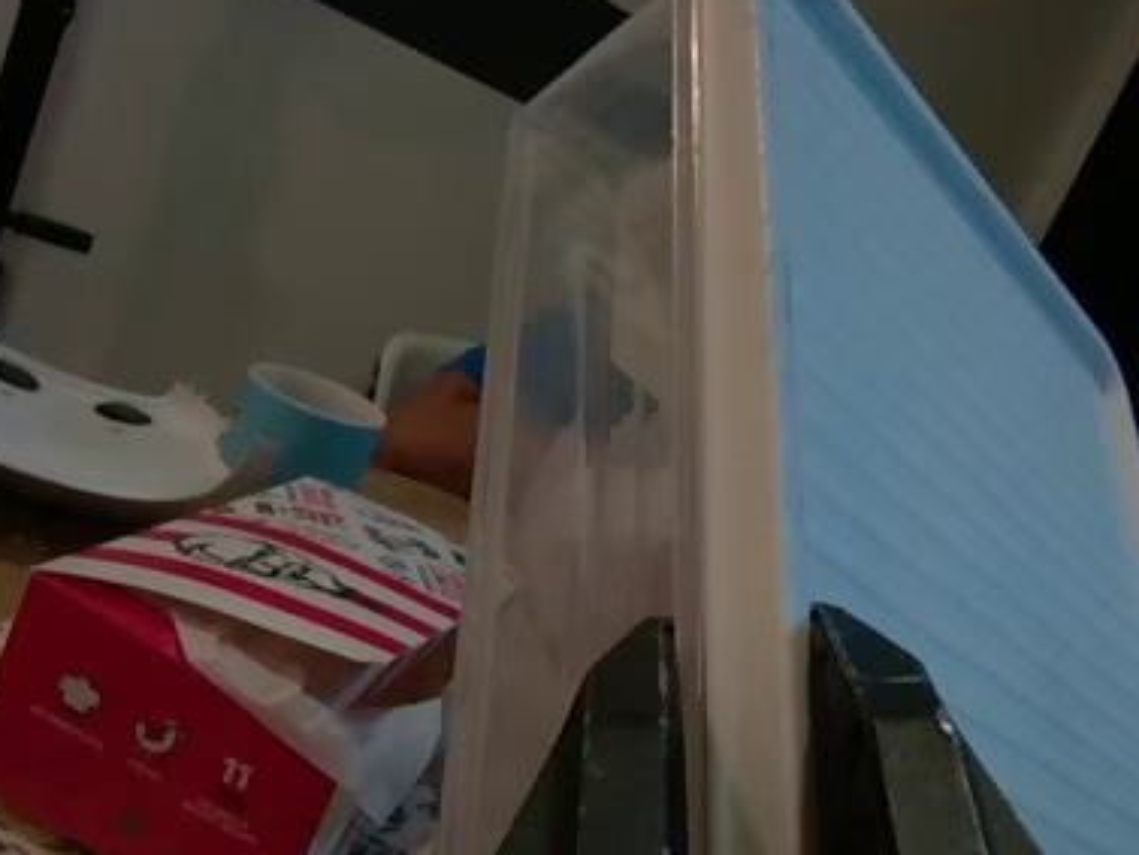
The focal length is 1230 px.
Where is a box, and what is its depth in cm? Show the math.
Position in the image: (146, 735)
Opposite edges: (32, 580), (343, 735)
Span in the image = √((343 − 32)² + (735 − 580)²) = 347 px
Actual span ≈ 10.6 cm
Distance = focal length × actual span / span in the image = 1230 × 10.6 / 347 = 37.6 cm
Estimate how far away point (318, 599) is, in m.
0.41
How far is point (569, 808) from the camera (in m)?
0.08
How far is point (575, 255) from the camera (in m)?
0.17
